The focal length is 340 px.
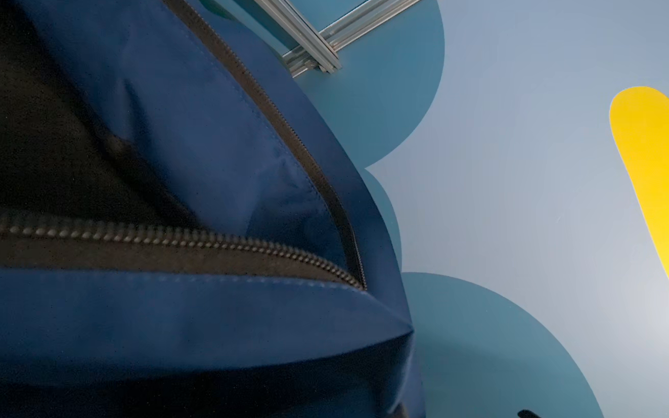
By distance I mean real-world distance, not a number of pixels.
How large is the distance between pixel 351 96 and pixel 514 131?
335 mm

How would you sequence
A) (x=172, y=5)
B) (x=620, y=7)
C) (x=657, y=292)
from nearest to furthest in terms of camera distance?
(x=172, y=5)
(x=657, y=292)
(x=620, y=7)

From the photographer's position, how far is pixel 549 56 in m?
0.574

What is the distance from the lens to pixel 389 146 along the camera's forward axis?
69.6cm

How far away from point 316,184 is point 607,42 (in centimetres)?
65.4

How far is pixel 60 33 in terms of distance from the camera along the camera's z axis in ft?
0.482

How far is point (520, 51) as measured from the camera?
0.594 metres

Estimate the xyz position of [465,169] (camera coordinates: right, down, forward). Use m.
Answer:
(0.252, -0.068, 0.631)

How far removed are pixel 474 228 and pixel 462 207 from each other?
0.043 meters

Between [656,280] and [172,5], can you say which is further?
[656,280]

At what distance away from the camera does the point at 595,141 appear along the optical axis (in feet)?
1.768

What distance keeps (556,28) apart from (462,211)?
0.342 meters

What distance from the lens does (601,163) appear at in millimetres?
534

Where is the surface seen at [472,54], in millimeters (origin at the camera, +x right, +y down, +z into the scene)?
(264, -271, 631)

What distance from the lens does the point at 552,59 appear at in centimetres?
57.2

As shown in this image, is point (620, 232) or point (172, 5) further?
point (620, 232)

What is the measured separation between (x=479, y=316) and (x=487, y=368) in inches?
3.52

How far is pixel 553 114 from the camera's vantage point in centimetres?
56.8

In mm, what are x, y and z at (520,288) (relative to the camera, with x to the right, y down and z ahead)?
(341, 136, 584)

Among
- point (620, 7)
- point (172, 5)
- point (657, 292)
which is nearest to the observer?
point (172, 5)

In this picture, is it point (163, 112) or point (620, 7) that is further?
point (620, 7)

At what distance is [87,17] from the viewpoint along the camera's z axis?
148mm

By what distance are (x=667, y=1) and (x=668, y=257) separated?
38.4 cm
